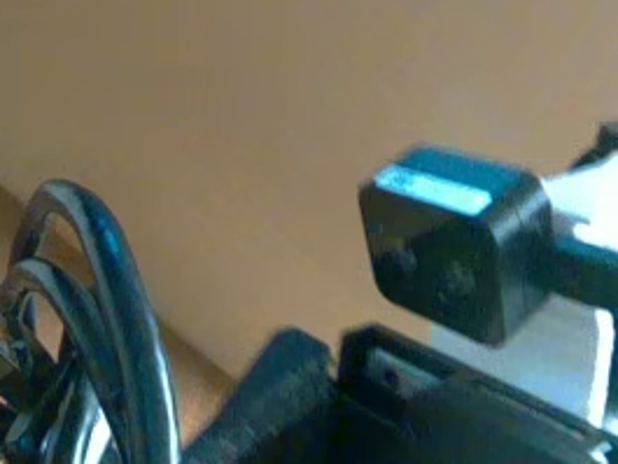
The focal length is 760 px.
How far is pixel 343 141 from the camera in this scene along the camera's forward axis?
0.850m

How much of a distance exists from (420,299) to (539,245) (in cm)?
3.1

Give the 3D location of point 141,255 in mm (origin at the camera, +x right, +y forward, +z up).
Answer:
(-204, 902, -28)

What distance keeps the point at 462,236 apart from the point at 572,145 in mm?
691

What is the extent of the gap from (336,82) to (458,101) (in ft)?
0.415

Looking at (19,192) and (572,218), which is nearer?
(572,218)

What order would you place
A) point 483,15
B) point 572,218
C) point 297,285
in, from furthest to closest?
point 297,285, point 483,15, point 572,218

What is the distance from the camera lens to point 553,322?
0.208 metres

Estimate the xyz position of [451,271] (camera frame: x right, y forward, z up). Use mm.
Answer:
(33, 189, -9)

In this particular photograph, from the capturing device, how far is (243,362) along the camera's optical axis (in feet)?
3.024

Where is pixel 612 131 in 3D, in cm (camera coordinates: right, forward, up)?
(9.4, 25.9, 3.2)

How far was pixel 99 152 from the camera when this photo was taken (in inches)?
34.53

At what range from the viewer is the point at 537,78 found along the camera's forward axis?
32.20 inches

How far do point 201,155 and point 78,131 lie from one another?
153mm

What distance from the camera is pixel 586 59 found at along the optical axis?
809mm

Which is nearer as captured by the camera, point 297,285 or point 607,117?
point 607,117

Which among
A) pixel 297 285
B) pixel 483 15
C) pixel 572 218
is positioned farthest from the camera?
pixel 297 285

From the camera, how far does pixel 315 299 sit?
2.944ft

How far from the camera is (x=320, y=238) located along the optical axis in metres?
0.880

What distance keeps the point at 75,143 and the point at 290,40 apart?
0.914 feet

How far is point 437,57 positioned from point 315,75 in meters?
0.125

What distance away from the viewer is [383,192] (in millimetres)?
197

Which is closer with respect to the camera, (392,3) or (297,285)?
(392,3)
